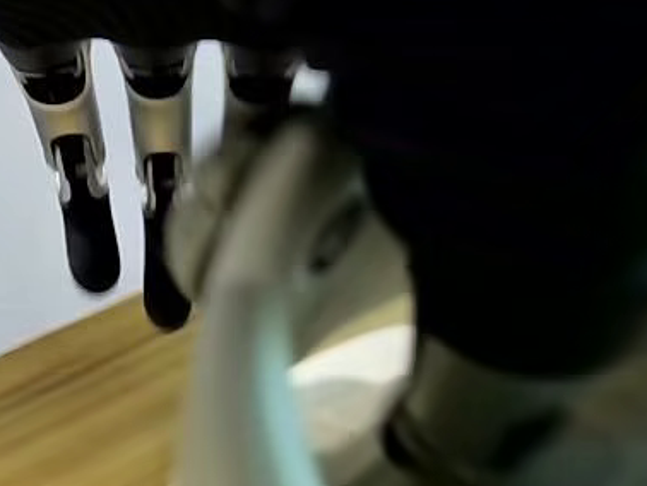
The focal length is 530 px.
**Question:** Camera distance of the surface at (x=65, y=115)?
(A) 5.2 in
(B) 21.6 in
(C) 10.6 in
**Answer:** (A)

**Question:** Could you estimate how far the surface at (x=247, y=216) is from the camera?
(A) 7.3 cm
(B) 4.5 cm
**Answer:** (A)

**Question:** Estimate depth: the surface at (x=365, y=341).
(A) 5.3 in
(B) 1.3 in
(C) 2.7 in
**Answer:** (A)

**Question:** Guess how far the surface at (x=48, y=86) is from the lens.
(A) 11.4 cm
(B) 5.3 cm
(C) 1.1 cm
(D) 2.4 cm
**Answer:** (A)

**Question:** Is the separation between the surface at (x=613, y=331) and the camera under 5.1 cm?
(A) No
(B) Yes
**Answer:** (A)

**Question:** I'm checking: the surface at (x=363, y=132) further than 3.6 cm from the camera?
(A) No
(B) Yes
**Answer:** (B)

